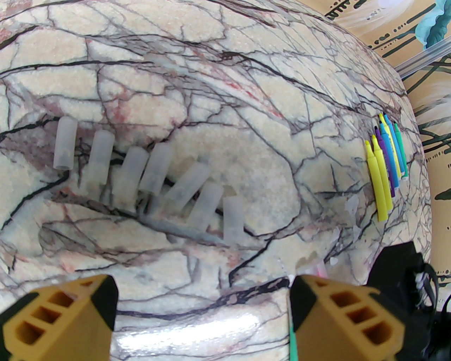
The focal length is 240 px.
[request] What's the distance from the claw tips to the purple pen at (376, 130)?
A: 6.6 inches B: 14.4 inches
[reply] B: 14.4 inches
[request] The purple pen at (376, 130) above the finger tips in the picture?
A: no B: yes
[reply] B: yes
